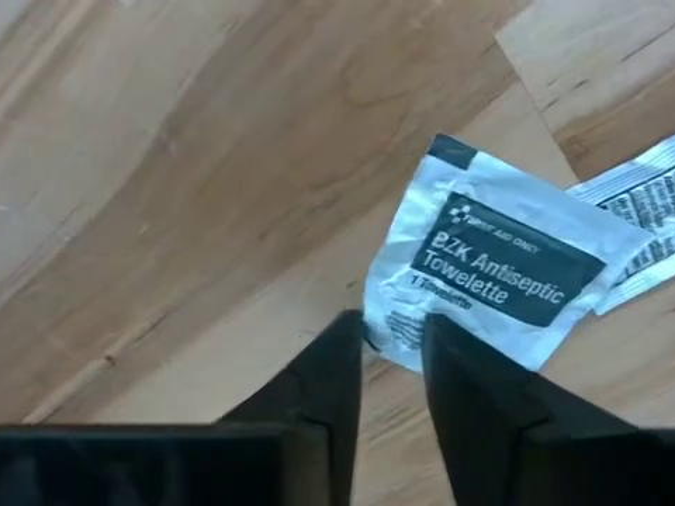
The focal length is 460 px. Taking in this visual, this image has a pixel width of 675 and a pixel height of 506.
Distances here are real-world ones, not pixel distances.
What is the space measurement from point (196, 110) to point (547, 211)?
6.6 centimetres

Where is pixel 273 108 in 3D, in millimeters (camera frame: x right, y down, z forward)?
(-11, -24, 78)

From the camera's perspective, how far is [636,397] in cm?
10.7

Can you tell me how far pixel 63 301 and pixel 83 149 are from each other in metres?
0.04

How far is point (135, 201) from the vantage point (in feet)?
0.28

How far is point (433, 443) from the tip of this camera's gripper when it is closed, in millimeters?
33

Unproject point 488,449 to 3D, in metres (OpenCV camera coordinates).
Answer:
(0.022, 0.028, 0.064)

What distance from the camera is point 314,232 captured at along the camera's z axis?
0.291 ft

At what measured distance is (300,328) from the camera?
9.9cm

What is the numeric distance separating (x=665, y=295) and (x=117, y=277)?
0.11m

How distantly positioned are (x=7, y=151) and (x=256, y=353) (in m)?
0.06

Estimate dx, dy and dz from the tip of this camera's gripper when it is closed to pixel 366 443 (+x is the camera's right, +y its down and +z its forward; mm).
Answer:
(-6, 29, 7)

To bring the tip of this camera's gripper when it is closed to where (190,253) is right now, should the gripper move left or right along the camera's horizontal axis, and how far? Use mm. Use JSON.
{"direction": "left", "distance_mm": 42}

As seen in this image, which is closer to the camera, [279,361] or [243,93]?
[243,93]

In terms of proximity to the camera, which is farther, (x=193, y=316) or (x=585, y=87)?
(x=193, y=316)

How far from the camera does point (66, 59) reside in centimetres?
7.5

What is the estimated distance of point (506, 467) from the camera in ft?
0.20

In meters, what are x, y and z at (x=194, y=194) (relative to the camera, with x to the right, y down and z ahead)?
(-0.026, -0.011, 0.085)

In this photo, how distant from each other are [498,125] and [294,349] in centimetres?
6.2

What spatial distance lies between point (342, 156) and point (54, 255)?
61mm

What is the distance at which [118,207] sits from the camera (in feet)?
0.28

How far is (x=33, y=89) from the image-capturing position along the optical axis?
0.254 ft

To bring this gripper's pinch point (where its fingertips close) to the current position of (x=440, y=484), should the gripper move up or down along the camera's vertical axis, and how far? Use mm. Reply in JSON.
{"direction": "down", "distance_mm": 44}

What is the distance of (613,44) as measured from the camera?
0.234 feet

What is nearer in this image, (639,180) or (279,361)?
(639,180)
